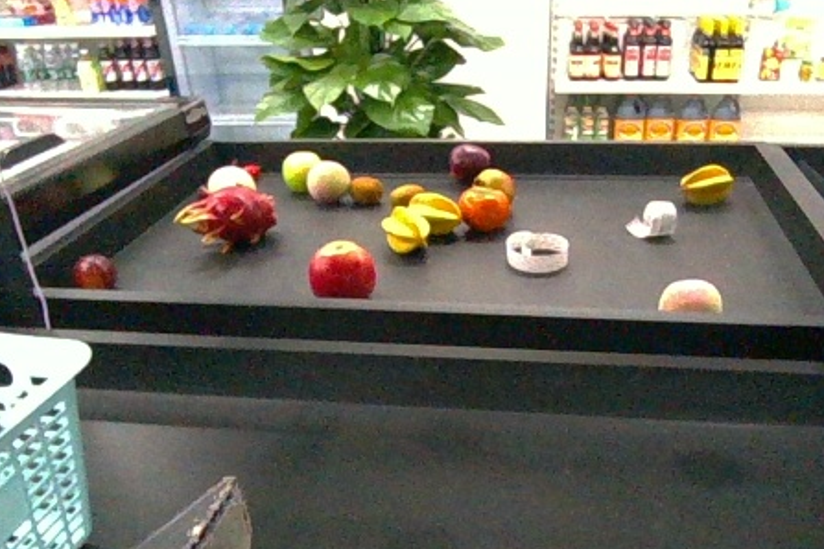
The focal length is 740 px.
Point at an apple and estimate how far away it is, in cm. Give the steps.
Pixel: (343, 271)
Opposite edges: (308, 268), (375, 268)
Size in the image = 375 - 308 = 67 px
Actual size ≈ 9.3 cm
Depth = focal length · actual size / size in the image = 740 · 9.3 / 67 = 102.7 cm
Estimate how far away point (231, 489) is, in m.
0.094
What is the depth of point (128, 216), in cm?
125.7
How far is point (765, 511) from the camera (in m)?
0.691
